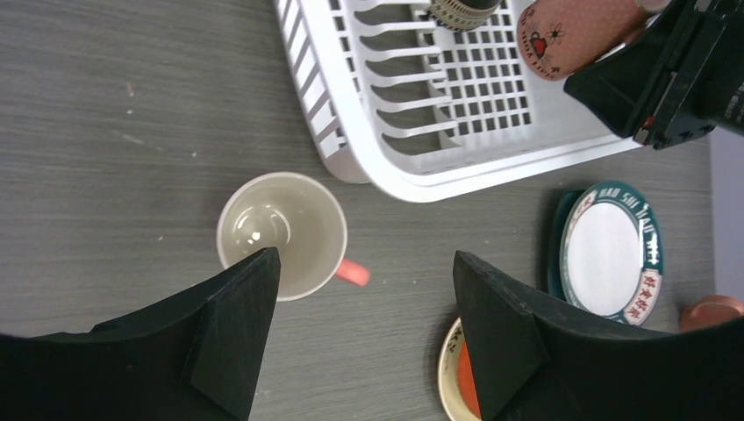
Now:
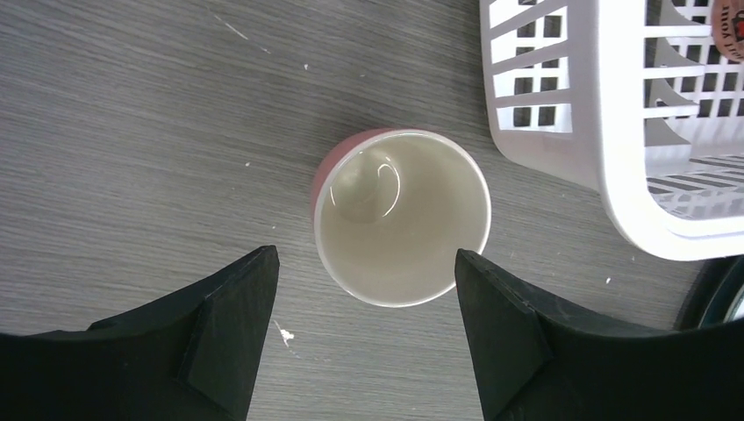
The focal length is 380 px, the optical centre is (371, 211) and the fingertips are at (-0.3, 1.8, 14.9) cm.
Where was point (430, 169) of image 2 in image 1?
[302, 206]
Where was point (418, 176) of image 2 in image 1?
[298, 214]
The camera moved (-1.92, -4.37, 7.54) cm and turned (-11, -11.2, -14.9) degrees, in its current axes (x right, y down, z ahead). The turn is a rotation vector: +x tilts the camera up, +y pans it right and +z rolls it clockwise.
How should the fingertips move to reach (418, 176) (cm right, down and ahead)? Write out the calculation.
In image 1: (298, 214)
Lens distortion: small
Corrected for the turn = (298, 214) rotated by (11, 11.2, 14.9) degrees = (383, 132)
Shift in y = 132 - 176 = -44 px
Pixels from centre = 132 - 211 = -79 px
Depth = (focal length × move down - pixels from centre × move ahead) / shift = (380 × (-4.37) - (-79) × 7.54) / (-44) = (-1660.6 - (-595.66)) / (-44) = -1064.94 / (-44) = 24.2 cm
Right of the camera = (x - centre x) × depth / focal length = (418 - 371) × 24.2 / 380 = 3.0 cm
Down from the camera = (y - centre y) × depth / focal length = (176 - 211) × 24.2 / 380 = -2.2 cm
From the fingertips = (right, down, depth) - fingertips = (3.0, -2.2, 24.2) - (-0.3, 1.8, 14.9) = (3.3, -4.0, 9.3) cm
Between the fingers? no
